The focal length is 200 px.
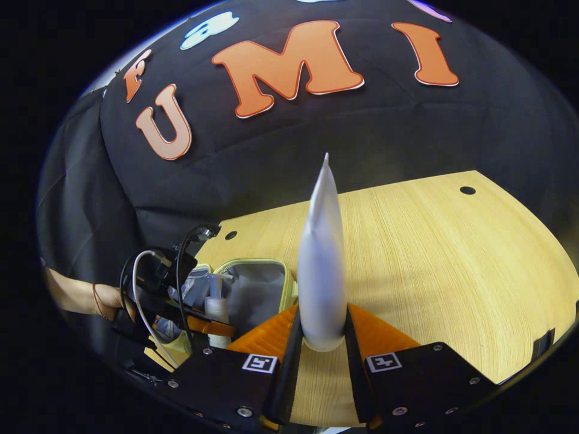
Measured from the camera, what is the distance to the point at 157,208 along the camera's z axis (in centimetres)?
82.9

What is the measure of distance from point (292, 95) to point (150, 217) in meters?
0.915

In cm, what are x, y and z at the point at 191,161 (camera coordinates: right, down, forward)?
(-38.0, -23.6, 65.0)

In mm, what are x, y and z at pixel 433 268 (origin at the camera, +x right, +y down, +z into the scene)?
(300, 124, 313)

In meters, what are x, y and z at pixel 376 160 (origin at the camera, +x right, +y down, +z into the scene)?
(0.279, -0.215, 0.571)

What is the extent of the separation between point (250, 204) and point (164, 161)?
43.1 centimetres

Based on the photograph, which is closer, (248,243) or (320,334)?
(320,334)

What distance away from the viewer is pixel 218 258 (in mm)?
642

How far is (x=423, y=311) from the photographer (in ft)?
0.825

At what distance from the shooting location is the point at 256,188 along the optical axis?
72.4cm

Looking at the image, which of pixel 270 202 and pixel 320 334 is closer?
pixel 320 334

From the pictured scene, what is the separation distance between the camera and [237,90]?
44.5 cm

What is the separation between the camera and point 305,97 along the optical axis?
452mm

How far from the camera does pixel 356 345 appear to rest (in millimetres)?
76

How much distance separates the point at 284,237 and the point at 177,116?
617 millimetres

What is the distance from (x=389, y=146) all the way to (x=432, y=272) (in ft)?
1.468

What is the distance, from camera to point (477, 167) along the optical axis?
473 millimetres

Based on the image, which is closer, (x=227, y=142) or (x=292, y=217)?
(x=227, y=142)

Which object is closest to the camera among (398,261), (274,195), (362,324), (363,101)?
(362,324)

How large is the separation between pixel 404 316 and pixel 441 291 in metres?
0.095

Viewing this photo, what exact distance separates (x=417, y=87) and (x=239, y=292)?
825 mm

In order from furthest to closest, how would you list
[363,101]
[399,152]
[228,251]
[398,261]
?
1. [228,251]
2. [399,152]
3. [363,101]
4. [398,261]

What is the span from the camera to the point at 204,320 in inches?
10.12
